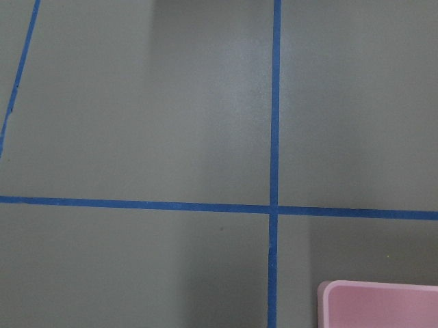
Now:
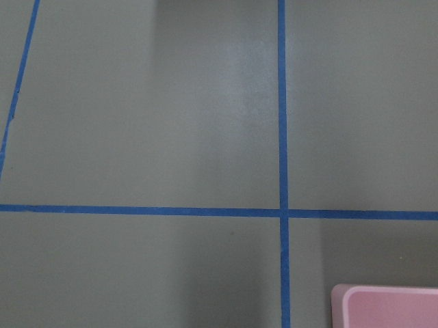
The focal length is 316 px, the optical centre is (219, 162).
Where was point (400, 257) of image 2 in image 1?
[388, 256]
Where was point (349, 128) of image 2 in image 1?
[341, 126]
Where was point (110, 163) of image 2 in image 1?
[104, 157]
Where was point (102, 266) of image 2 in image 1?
[94, 258]
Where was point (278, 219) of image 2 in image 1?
[267, 215]
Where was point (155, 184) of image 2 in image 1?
[148, 179]
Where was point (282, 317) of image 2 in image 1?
[268, 312]
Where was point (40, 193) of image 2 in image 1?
[36, 186]
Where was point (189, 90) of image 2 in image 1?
[184, 87]
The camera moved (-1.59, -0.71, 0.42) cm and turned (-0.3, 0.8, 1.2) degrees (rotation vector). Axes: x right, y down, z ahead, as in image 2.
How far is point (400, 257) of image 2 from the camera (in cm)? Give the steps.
In image 1: (388, 256)
Lens distortion: small
Corrected for the turn = (388, 256) rotated by (0.3, -0.8, -1.2) degrees = (384, 250)
Shift in x = 384 − 400 = -16 px
Pixels from centre = 384 − 219 = 165 px
Depth = (focal length × move right − pixels from centre × move ahead) / shift = (316 × (-1.59) − 165 × 0.42) / (-16) = (-502.44 − 69.3) / (-16) = -571.74 / (-16) = 35.7 cm
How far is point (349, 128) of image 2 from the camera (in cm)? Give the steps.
In image 1: (341, 126)
Lens distortion: small
Corrected for the turn = (341, 126) rotated by (0.3, -0.8, -1.2) degrees = (335, 122)
Shift in x = 335 − 349 = -14 px
Pixels from centre = 335 − 219 = 116 px
Depth = (focal length × move right − pixels from centre × move ahead) / shift = (316 × (-1.59) − 116 × 0.42) / (-14) = (-502.44 − 48.72) / (-14) = -551.16 / (-14) = 39.4 cm
